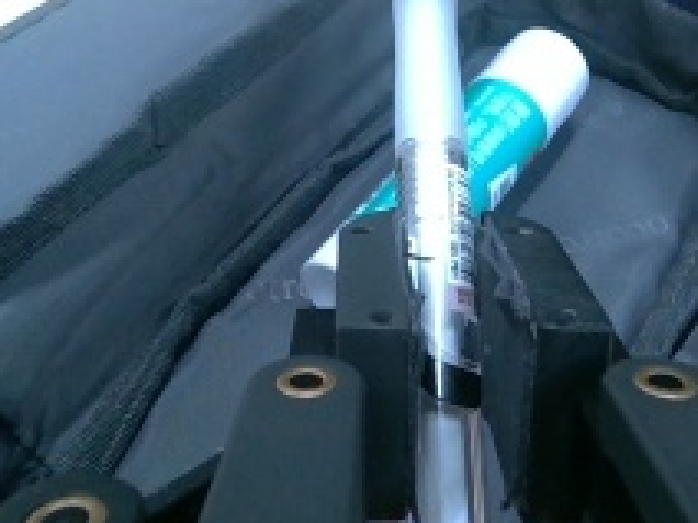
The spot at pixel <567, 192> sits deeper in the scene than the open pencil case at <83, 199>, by 5 centimeters.
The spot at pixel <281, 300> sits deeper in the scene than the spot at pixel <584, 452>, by 9 centimeters.
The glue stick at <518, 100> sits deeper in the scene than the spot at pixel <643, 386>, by 10 centimeters.
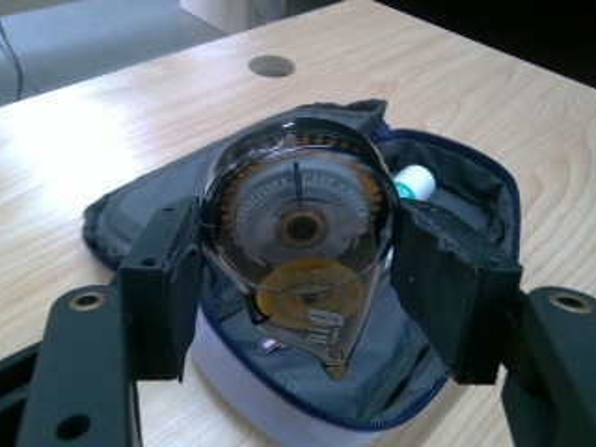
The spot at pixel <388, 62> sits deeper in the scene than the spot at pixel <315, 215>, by 36 centimeters.
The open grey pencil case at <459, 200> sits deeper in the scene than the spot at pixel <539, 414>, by 23 centimeters.
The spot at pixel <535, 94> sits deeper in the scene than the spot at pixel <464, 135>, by 7 centimeters.
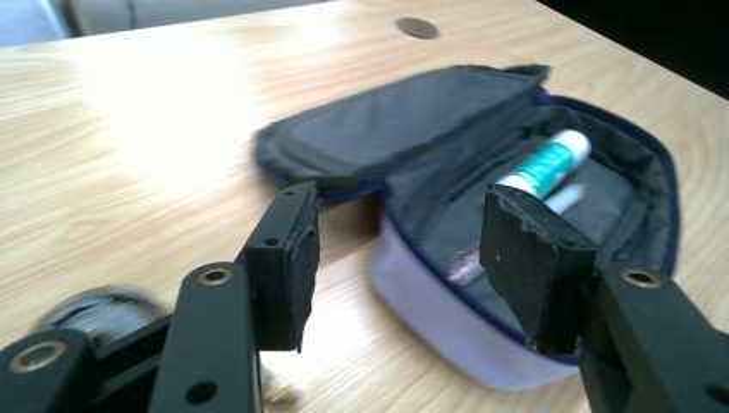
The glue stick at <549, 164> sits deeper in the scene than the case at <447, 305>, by 8 centimeters.
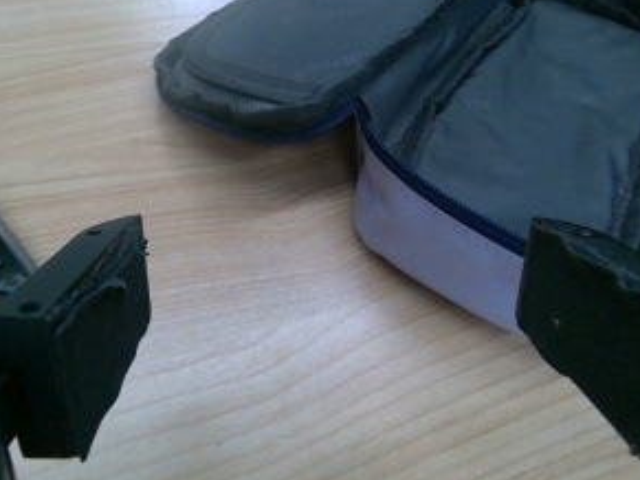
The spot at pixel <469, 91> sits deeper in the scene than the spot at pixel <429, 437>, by 6 centimeters.
